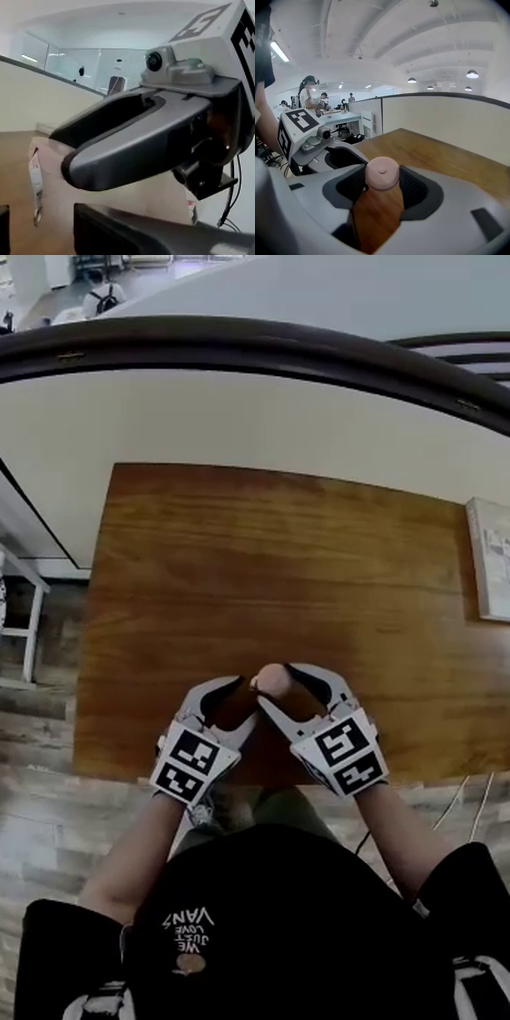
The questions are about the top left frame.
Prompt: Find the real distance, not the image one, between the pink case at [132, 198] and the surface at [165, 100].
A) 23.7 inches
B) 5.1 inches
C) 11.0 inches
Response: C

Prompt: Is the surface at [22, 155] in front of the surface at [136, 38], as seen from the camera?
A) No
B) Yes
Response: B

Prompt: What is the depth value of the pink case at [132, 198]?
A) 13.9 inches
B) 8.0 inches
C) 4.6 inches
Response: A

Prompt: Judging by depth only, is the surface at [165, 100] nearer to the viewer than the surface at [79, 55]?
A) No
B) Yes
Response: B

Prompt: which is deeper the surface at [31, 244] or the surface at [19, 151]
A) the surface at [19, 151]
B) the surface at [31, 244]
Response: A

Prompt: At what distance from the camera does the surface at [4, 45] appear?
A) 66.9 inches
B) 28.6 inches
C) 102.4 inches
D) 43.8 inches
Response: C

